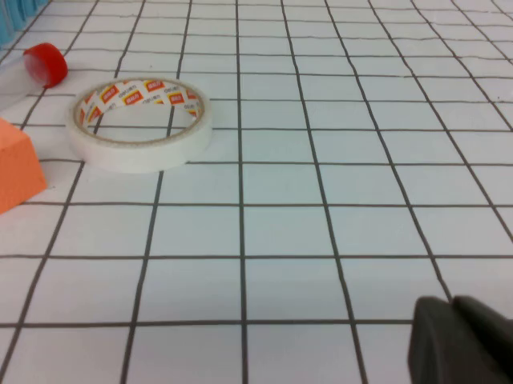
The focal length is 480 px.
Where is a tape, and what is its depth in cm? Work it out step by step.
Position in the image: (161, 154)
Edge pixels: (66, 125), (211, 125)
Span in pixels = 211 − 66 = 145 px
True span ≈ 9.0 cm
Depth = focal length × true span ÷ span in pixels = 480 × 9.0 ÷ 145 = 29.8 cm
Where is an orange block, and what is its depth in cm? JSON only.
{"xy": [22, 178], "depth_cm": 26.6}
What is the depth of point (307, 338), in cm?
21.6
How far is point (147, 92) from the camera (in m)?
0.360
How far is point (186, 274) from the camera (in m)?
0.241
